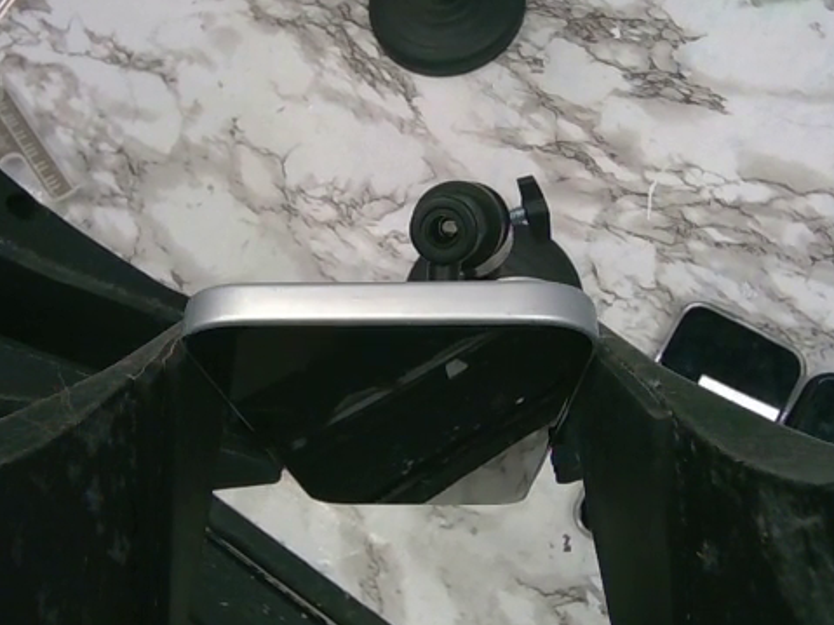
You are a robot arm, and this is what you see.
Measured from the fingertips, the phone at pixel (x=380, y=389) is 0.023 m away.
